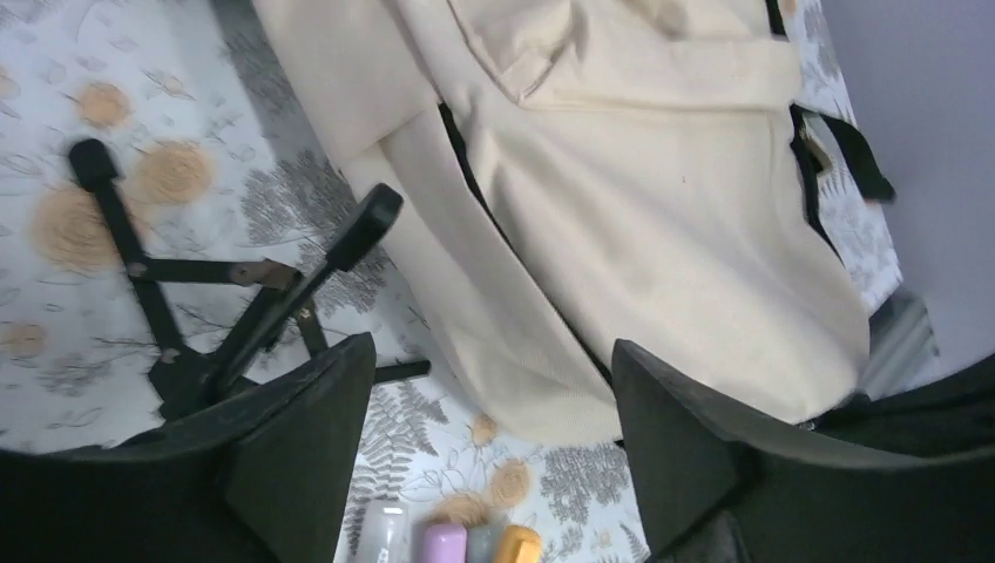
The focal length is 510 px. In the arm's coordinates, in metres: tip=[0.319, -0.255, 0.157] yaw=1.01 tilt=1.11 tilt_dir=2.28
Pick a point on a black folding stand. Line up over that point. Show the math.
Black folding stand: at (195, 378)
Spot straight below the gripper: (358, 355)
Gap right in the image ≈ -0.075 m
Gap up in the image ≈ -0.010 m
Image right, in the arm's axes = (cos(yaw), sin(yaw)) = (cos(1.01), sin(1.01)) = (0.532, 0.847)
Image up, in the arm's axes = (-sin(yaw), cos(yaw)) = (-0.847, 0.532)
Move = gap right * image right + gap up * image up = -0.075 * (0.532, 0.847) + (-0.010) * (-0.847, 0.532) = (-0.031, -0.069) m
New position = tip + move = (0.319, -0.255) + (-0.031, -0.069) = (0.288, -0.324) m
Length of the move = sqrt((-0.031)^2 + (-0.069)^2) = 0.076 m
Lined up before the move (within 0.02 m)? 0.076 >= 0.02, so no
